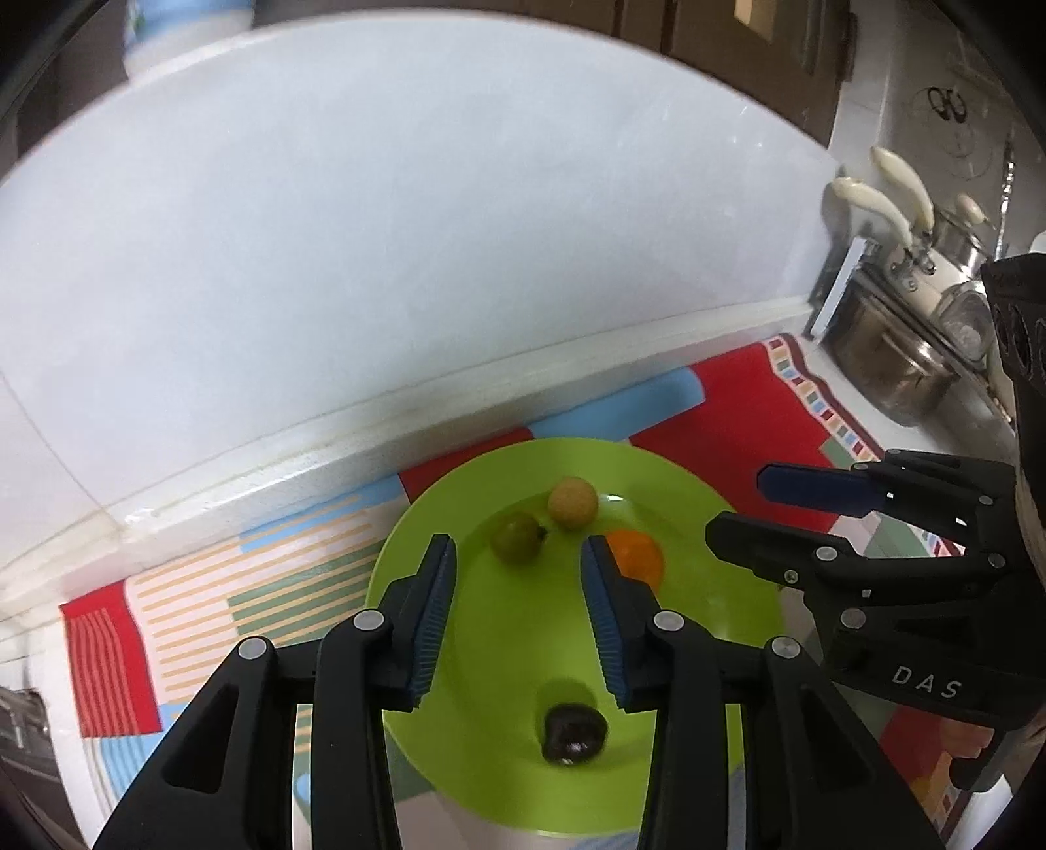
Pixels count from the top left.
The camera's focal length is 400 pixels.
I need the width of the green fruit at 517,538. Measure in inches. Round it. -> 1 inch
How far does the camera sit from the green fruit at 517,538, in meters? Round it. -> 0.19 meters
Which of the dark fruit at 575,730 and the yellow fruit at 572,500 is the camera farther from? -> The yellow fruit
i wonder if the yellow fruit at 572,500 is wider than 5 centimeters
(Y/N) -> N
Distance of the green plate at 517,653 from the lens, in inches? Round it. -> 7 inches
